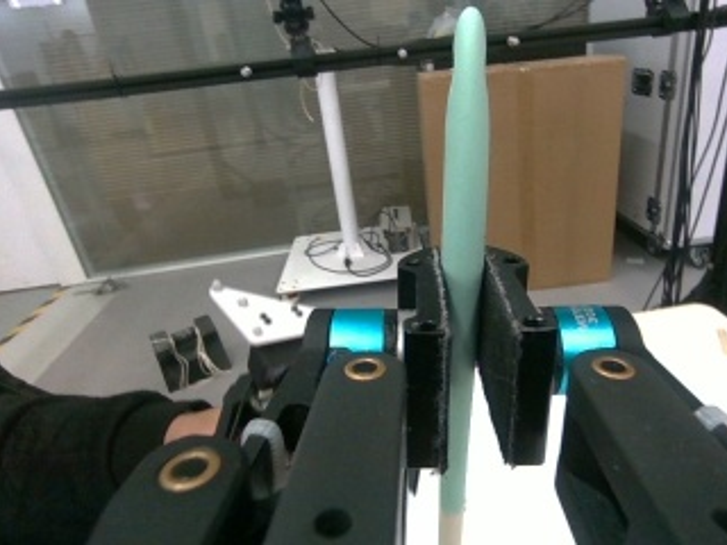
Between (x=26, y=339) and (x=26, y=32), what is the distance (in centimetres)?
127.9

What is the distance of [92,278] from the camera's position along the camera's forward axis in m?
2.635

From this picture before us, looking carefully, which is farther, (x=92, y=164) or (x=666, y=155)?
(x=92, y=164)

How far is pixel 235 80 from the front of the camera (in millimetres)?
1060

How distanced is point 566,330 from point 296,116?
2.439m

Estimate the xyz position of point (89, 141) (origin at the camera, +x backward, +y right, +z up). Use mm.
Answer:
(-2365, -1245, 599)

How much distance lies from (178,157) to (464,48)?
100.02 inches

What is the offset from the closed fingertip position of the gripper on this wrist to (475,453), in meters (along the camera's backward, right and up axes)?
(-0.372, 0.094, -0.174)

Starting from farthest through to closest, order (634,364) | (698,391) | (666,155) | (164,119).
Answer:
(164,119) → (666,155) → (698,391) → (634,364)

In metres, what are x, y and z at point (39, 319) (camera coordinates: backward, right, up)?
(-2.335, -1.443, -0.209)

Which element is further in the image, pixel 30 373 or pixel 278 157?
pixel 278 157

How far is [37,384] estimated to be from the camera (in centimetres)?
183.4

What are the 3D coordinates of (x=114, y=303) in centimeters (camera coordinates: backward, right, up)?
(-237.6, -113.8, -14.1)

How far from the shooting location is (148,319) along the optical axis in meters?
2.183

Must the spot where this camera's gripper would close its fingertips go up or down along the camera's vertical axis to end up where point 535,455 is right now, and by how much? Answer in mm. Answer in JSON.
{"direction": "down", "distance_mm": 25}

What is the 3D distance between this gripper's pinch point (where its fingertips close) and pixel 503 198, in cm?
181.9

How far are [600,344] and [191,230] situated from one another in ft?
8.711

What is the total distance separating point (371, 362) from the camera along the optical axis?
0.071 meters

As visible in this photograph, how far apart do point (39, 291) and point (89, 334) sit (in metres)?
0.743

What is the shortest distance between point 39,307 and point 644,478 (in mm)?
2849

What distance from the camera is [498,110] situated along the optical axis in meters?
1.711

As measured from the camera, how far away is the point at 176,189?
2478 mm

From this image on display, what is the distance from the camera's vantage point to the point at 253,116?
2.365 meters

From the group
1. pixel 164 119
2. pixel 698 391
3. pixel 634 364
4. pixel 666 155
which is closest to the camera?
pixel 634 364

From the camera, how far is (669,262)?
46.93 inches

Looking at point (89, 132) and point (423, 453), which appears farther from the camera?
point (89, 132)

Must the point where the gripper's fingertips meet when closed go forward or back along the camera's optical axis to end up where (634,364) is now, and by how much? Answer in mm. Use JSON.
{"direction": "back", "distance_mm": 45}
